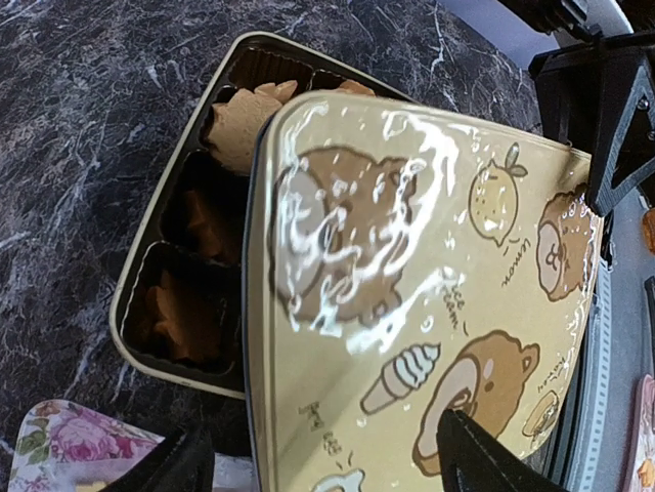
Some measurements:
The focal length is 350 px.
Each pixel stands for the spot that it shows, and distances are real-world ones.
| est. distance pixel column 549, row 296 to pixel column 296, row 144 | 5.5 in |
| lens-to-pixel column 296, row 144 distance | 4.0 in |
| distance from camera to pixel column 194, row 356 | 5.1 in |
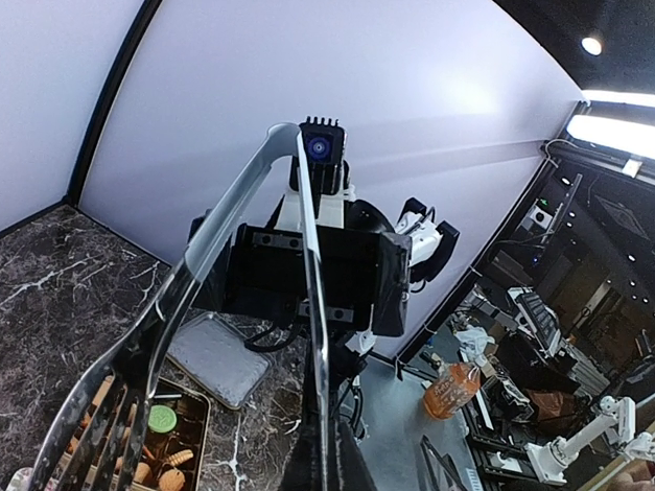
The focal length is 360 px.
| est. distance pixel column 604, row 201 to pixel column 454, row 149 | 181.4 in |
| lens-to-pixel column 488, row 326 distance | 148.3 in |
| distance from camera to pixel column 113, row 237 | 29.4 in |
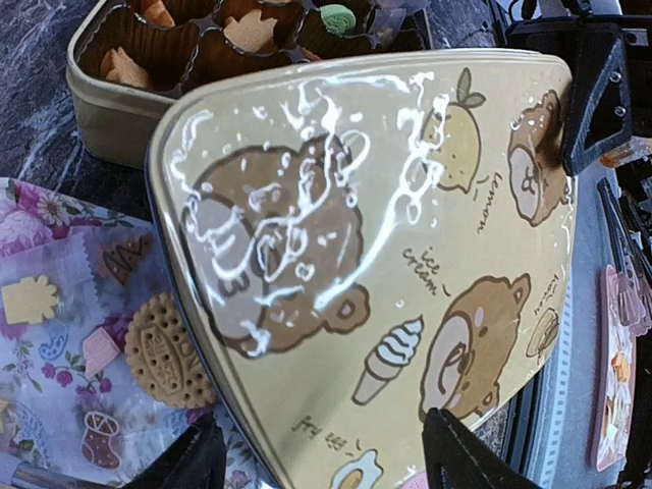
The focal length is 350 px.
| est. distance pixel column 324, row 354 to pixel column 393, row 459 | 3.1 in |
| lens-to-pixel column 241, row 124 distance | 3.1 in |
| distance from camera to pixel column 221, row 266 | 3.3 in |
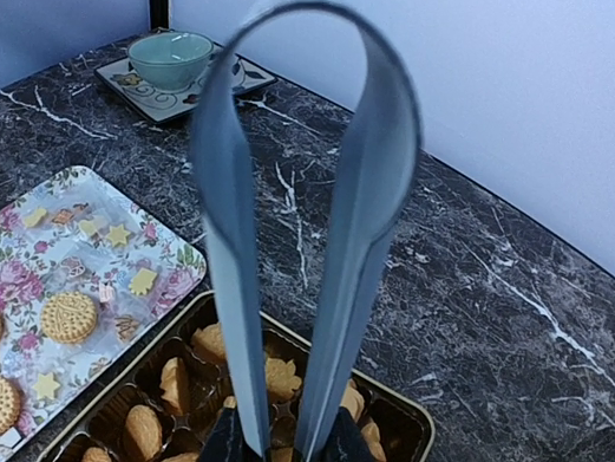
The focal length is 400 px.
| est. distance pixel column 501, row 182 to pixel column 543, row 127 | 4.0 in |
| lens-to-pixel column 501, row 182 distance | 20.0 in |
| distance from camera to pixel column 14, row 417 | 8.5 in |
